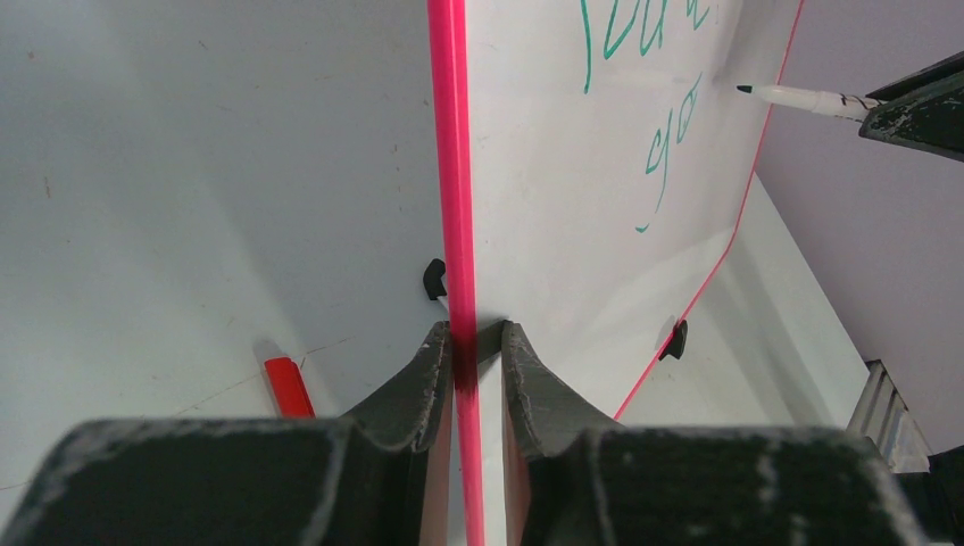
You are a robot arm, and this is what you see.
Q1. Left or right: where is the whiteboard at 617,127 relative to the jaws?
A1. right

Q2. Say how far the tool tip is from the marker at 848,107. Measure in cm.
A2. about 20.7cm

Q3. How far does the TCP still need to travel forward to reach the level of the whiteboard at 617,127, in cm?
A3. about 6.5cm

